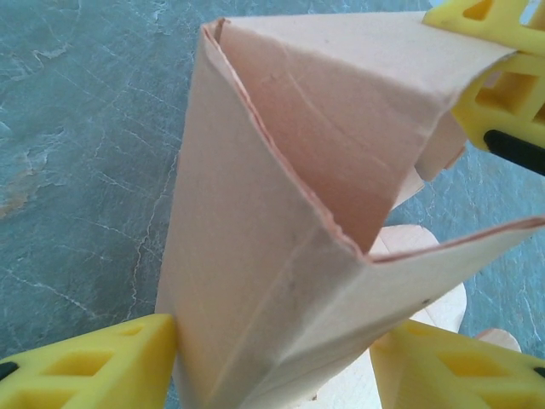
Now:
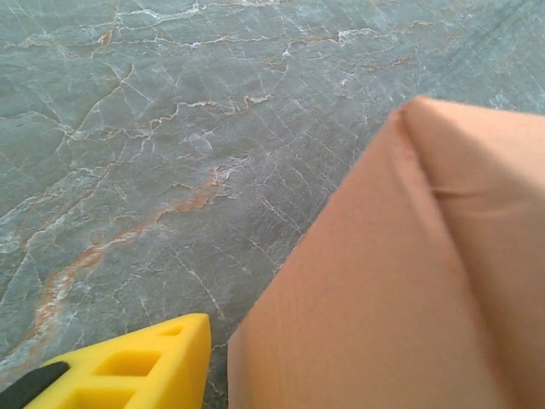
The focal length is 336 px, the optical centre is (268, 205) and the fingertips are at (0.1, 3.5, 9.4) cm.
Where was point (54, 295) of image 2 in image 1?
out of view
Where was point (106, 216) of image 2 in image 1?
out of view
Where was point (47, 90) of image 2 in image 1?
out of view
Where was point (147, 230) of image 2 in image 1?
out of view
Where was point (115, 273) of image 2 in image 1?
out of view
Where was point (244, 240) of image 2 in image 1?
[93, 227]
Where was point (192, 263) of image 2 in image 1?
[36, 275]
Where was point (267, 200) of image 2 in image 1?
[106, 175]
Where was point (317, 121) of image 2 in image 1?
[137, 68]
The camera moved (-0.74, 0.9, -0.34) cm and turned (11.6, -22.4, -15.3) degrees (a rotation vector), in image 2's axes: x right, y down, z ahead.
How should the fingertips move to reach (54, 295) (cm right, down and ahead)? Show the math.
Match in image 1: out of view, so can't triangulate
Depth by eye ≈ 10.8 cm
Right of the camera = (x − centre x) × depth / focal length = (54 − 268) × 10.8 / 336 = -6.9 cm
Down from the camera = (y − centre y) × depth / focal length = (295 − 205) × 10.8 / 336 = 2.9 cm
Offset = (right, down, depth) − fingertips = (-6.9, 2.9, 10.8) − (0.1, 3.5, 9.4) = (-7.0, -0.6, 1.4) cm
Would the fingertips close on that exact spot? no
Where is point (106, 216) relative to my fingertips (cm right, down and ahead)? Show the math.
Match in image 1: out of view, so can't triangulate
Depth by eye ≈ 12.4 cm
Right of the camera = (x − centre x) × depth / focal length = (106 − 268) × 12.4 / 336 = -6.0 cm
Down from the camera = (y − centre y) × depth / focal length = (216 − 205) × 12.4 / 336 = 0.4 cm
Offset = (right, down, depth) − fingertips = (-6.0, 0.4, 12.4) − (0.1, 3.5, 9.4) = (-6.1, -3.1, 3.0) cm
Would the fingertips close on that exact spot? no
